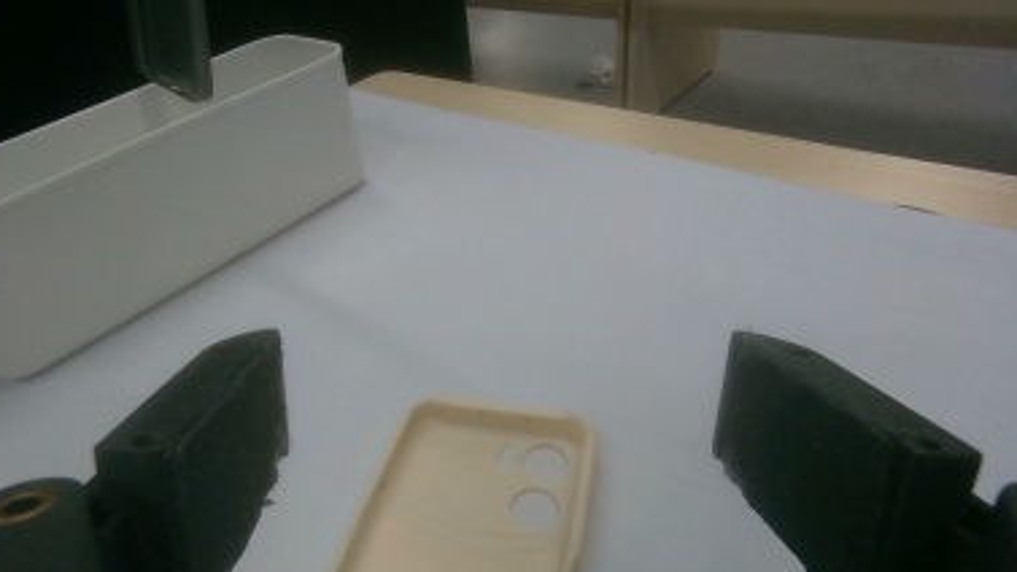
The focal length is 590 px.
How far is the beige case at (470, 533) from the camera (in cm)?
22.2
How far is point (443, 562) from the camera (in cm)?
21.1
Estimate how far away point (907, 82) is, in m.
1.825
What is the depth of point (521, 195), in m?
0.389
